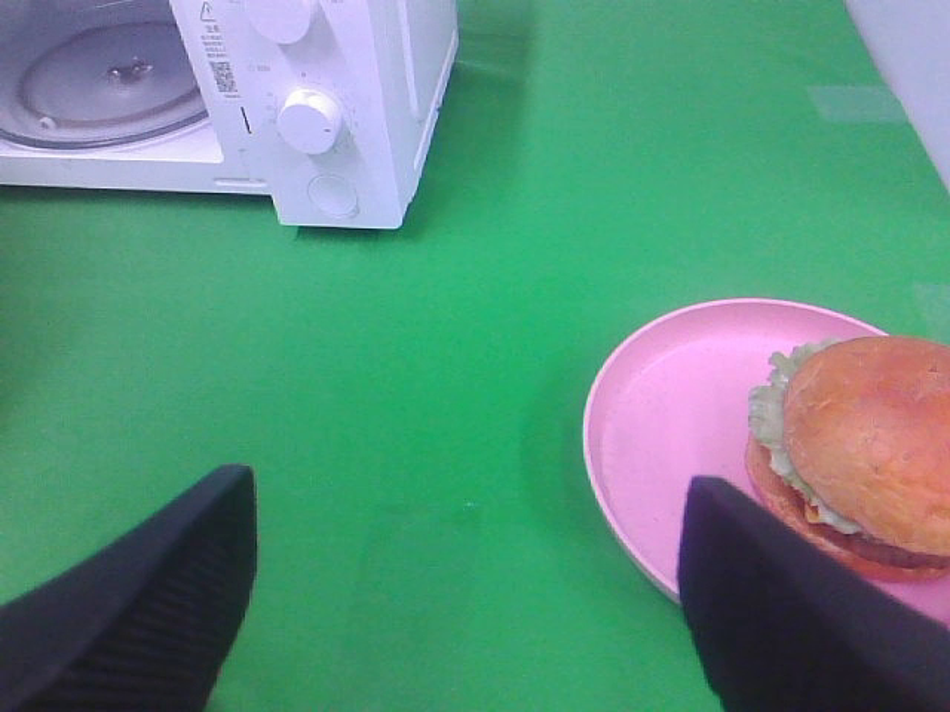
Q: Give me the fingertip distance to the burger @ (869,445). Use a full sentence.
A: Right now, the burger @ (869,445) is 25.1 centimeters from the gripper tips.
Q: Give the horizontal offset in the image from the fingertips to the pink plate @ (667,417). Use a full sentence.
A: Taken left-right from the claw, the pink plate @ (667,417) is located 11.4 centimeters to the right.
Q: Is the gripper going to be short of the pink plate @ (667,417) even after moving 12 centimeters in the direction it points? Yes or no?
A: Yes
